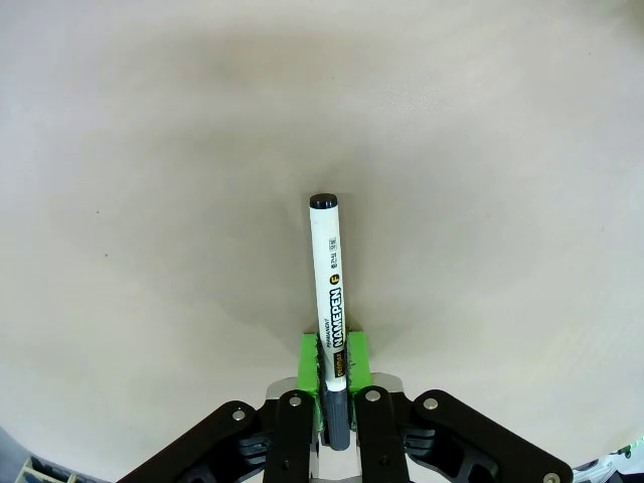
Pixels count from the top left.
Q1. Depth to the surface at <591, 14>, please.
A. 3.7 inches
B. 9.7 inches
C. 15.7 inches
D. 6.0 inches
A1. A

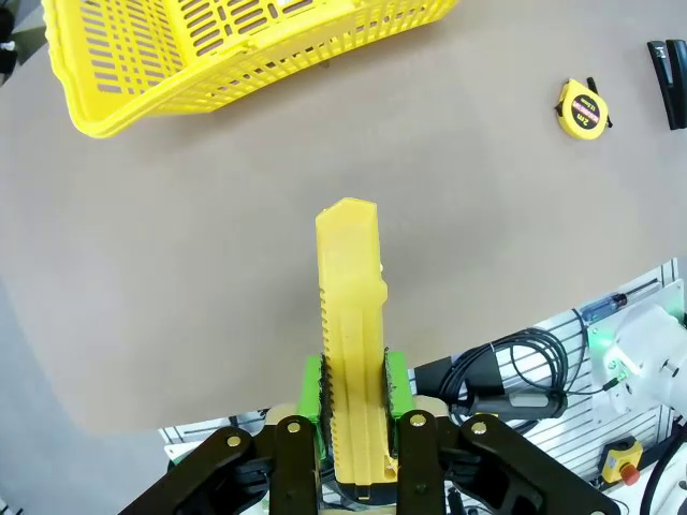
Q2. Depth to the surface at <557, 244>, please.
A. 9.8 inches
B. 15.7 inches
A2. B

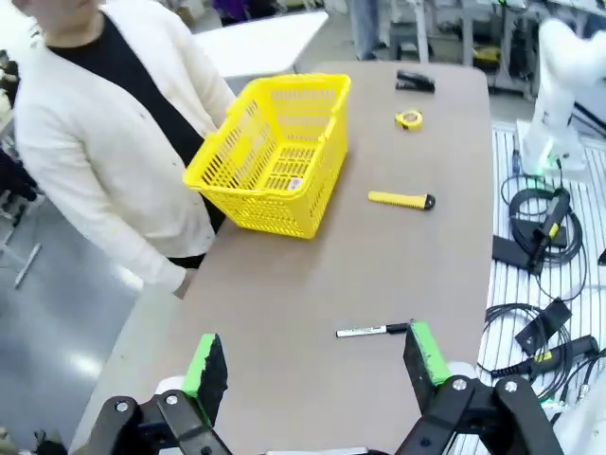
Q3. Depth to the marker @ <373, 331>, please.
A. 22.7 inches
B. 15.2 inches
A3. A

